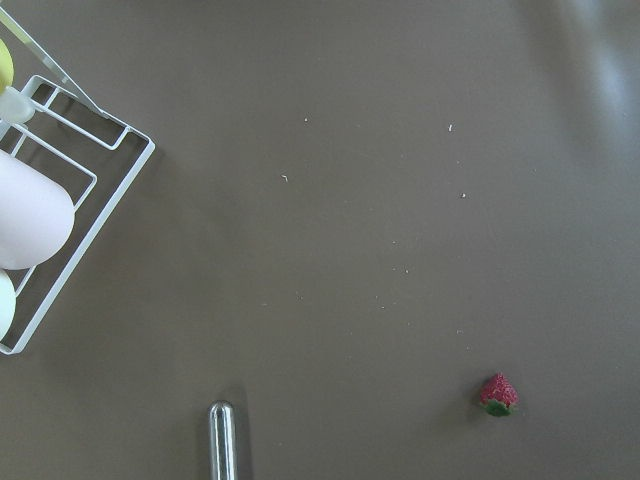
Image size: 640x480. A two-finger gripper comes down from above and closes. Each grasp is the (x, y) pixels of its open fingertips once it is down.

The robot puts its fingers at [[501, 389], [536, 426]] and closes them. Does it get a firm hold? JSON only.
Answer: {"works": false, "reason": "finger_hits_object"}

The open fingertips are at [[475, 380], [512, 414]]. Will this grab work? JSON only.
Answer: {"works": true}

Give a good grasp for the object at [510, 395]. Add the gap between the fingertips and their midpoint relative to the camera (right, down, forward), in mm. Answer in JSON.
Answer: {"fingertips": [[476, 377], [514, 414]], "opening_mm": 48, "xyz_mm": [161, 141, 427]}

